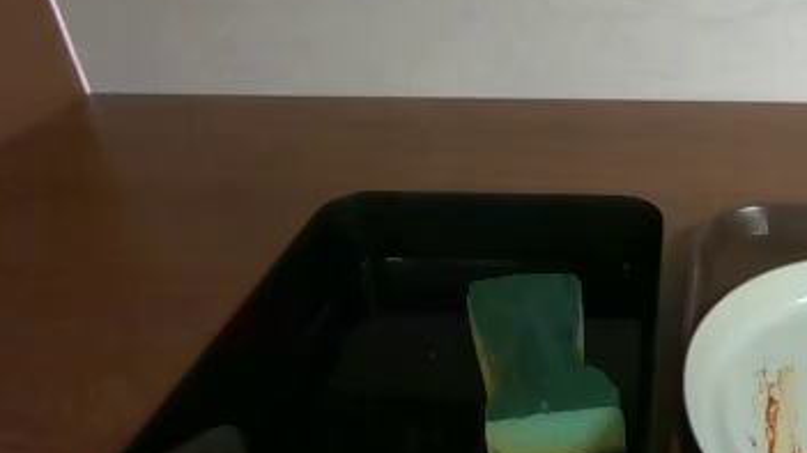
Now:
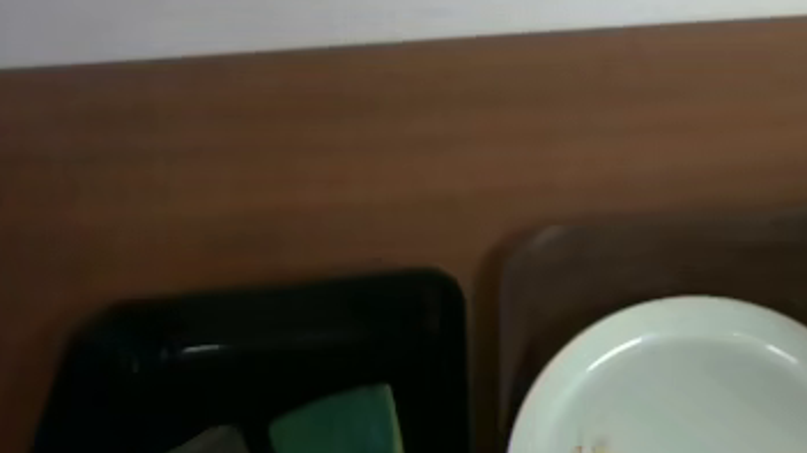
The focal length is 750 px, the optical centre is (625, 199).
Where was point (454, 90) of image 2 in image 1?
[664, 131]
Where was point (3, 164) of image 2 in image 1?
[295, 145]
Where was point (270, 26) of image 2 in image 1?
[518, 77]
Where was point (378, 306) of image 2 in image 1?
[580, 234]
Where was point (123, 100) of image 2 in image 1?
[392, 118]
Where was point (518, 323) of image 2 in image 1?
[708, 276]
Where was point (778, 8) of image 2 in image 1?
out of view
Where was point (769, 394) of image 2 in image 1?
out of view
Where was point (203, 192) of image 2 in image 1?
[441, 172]
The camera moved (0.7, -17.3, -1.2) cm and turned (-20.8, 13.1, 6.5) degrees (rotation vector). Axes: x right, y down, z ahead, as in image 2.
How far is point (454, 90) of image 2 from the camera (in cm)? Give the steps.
Same point in image 1: (664, 131)
Lens distortion: small
Corrected for the turn = (664, 131) rotated by (20.8, -13.1, -6.5) degrees = (458, -165)
Parallax in y = -165 - 90 = -255 px
Pixels from centre = -165 - 199 = -364 px
Depth = (focal length * move down - pixels from centre * move ahead) / parallax = (750 * (-17.3) - (-364) * (-1.2)) / (-255) = (-12975 - 436.8) / (-255) = -13411.8 / (-255) = 52.6 cm
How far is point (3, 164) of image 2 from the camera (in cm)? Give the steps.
Same point in image 1: (295, 145)
Lens distortion: too large to triangulate
Depth by eye ~ 47.0 cm
